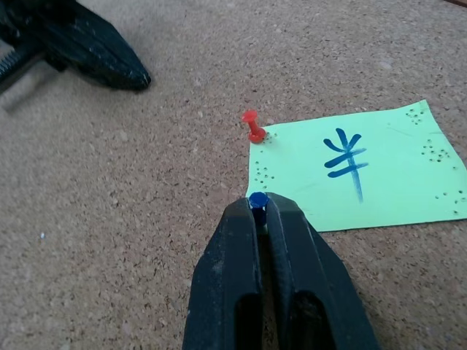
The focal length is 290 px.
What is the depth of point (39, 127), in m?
0.166
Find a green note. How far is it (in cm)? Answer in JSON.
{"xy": [349, 170], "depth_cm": 11.0}
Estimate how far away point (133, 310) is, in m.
0.097
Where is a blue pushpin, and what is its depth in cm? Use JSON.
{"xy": [258, 200], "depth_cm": 9.4}
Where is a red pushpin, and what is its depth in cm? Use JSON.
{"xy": [254, 127], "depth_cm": 12.2}
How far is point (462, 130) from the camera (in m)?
0.111
